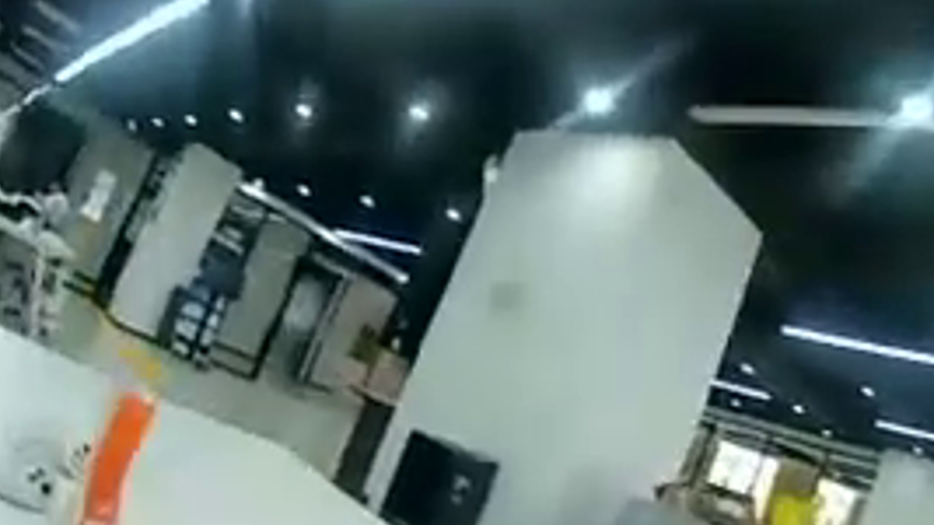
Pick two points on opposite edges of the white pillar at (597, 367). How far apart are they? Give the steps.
Actual span ≈ 149.6 cm
Endpoints: (440, 300), (701, 412)
Apparent span = √((701 - 440)² + (412 - 300)²) = 284 px
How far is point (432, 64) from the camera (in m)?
4.184
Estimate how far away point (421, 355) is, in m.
3.708
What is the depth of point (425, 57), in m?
4.123
